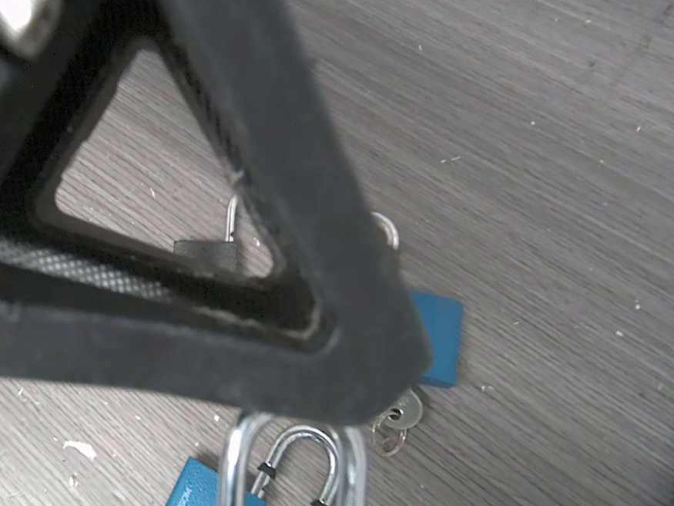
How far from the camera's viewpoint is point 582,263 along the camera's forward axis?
0.280 metres

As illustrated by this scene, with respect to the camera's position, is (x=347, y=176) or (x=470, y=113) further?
(x=470, y=113)

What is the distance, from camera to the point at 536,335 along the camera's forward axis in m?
0.265

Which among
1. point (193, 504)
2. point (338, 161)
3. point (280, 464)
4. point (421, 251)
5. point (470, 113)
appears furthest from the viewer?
point (470, 113)

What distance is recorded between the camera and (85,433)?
8.48 inches

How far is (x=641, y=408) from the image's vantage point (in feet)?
0.850

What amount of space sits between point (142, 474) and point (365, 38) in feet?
0.807

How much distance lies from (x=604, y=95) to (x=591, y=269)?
87 millimetres

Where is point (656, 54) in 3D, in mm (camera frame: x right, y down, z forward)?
(144, -87, 328)

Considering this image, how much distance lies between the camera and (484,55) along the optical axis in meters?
0.318

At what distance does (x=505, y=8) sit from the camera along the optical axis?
0.330 meters

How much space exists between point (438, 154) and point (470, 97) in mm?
35

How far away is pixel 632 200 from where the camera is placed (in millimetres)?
296

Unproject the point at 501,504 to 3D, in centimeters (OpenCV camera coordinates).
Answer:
(6.3, 9.7, 23.5)

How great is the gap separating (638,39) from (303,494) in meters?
0.268

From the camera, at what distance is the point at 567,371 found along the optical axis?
0.261m

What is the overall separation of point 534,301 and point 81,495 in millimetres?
220

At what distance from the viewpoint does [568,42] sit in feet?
1.069

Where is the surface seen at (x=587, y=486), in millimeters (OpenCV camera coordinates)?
(95, 89, 244)

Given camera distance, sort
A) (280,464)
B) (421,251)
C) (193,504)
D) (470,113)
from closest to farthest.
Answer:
(193,504)
(280,464)
(421,251)
(470,113)

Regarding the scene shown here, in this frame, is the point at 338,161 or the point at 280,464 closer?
the point at 338,161

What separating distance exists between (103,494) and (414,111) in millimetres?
236

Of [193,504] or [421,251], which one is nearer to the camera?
[193,504]
